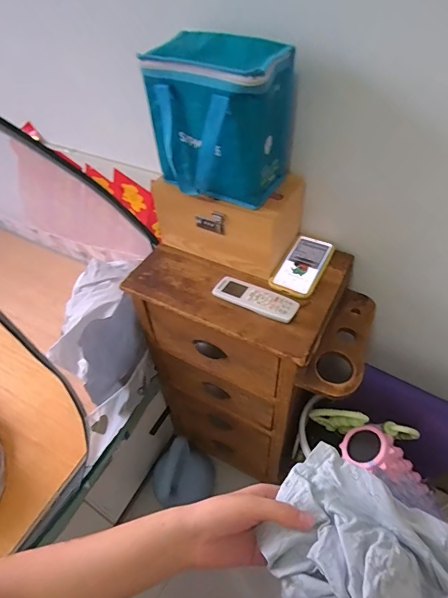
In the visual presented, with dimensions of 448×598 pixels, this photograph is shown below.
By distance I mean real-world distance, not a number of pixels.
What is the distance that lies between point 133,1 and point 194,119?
2.026ft

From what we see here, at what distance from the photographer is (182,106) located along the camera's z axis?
598mm

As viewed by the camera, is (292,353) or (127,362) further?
(127,362)

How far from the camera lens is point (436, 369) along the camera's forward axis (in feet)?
2.974

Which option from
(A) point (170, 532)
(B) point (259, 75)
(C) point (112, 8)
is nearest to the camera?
(A) point (170, 532)

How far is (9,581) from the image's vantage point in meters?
0.318

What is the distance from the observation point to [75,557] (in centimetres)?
32.6

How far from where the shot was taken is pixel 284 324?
2.220ft

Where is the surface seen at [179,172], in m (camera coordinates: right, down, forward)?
(-0.081, -0.232, 0.696)

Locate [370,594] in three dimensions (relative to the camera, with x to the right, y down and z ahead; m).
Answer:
(0.106, 0.212, 0.273)

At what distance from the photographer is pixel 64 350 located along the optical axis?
1017 mm

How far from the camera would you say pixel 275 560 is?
0.325m

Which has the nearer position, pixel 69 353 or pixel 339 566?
pixel 339 566

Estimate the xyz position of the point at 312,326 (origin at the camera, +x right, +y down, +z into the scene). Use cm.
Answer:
(16.1, 4.9, 69.1)

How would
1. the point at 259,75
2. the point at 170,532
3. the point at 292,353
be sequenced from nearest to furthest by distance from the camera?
the point at 170,532, the point at 259,75, the point at 292,353

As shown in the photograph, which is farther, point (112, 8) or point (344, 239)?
point (112, 8)

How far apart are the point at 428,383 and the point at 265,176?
0.663 meters

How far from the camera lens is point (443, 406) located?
83.5 cm

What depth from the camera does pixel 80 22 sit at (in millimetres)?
820

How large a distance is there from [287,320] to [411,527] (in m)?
0.383

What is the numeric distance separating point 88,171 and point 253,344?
68.2 cm

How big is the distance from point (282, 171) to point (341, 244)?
8.31 inches

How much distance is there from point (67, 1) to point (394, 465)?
115.1cm
